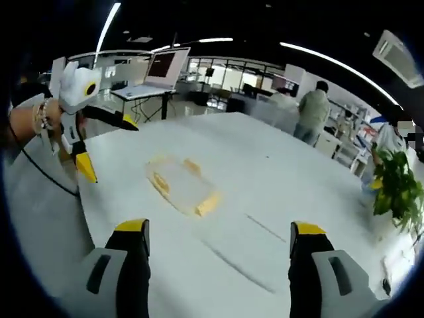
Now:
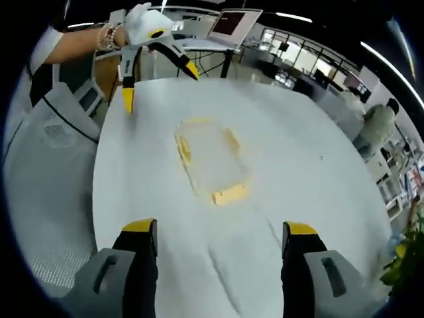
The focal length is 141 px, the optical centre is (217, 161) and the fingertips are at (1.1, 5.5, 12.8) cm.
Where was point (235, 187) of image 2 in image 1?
[209, 199]
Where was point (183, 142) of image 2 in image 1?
[158, 177]
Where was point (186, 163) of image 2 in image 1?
[165, 193]
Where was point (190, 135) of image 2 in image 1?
[161, 170]
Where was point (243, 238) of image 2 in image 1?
[232, 232]
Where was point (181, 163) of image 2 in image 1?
[161, 195]
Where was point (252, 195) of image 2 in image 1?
[225, 202]
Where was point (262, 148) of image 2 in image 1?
[218, 165]
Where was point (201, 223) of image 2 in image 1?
[197, 233]
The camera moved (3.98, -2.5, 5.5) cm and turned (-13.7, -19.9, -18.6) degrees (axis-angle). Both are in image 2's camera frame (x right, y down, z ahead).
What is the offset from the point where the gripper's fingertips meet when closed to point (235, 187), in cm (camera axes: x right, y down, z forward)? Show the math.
In image 1: (209, 199)
Lens distortion: small
Without the rotation = (209, 199) rotated by (13.7, 19.9, 18.6) degrees = (251, 169)
Parallax in y = 169 - 187 = -18 px
Pixels from centre = 169 - 161 = 8 px
Depth = (focal length * move down - pixels from centre * move ahead) / parallax = (141 * (-2.5) - 8 * 5.5) / (-18) = (-352.5 - 44) / (-18) = -396.5 / (-18) = 22.0 cm
Right of the camera = (x - centre x) * depth / focal length = (235 - 217) * 22.0 / 141 = 2.8 cm
Down from the camera = (y - centre y) * depth / focal length = (187 - 161) * 22.0 / 141 = 4.1 cm
From the fingertips = (right, down, depth) - fingertips = (2.8, 4.1, 22.0) - (1.1, 5.5, 12.8) = (1.7, -1.4, 9.2) cm
Would closing now pinch that exact spot? no
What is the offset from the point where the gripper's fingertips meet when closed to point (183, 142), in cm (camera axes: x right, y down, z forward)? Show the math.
In image 1: (158, 177)
Lens distortion: too large to triangulate
Estimated depth ≈ 23.6 cm
Right of the camera = (x - centre x) * depth / focal length = (183 - 217) * 23.6 / 141 = -5.7 cm
Down from the camera = (y - centre y) * depth / focal length = (142 - 161) * 23.6 / 141 = -3.2 cm
From the fingertips = (right, down, depth) - fingertips = (-5.7, -3.2, 23.6) - (1.1, 5.5, 12.8) = (-6.8, -8.7, 10.8) cm
Would closing now pinch that exact spot? no
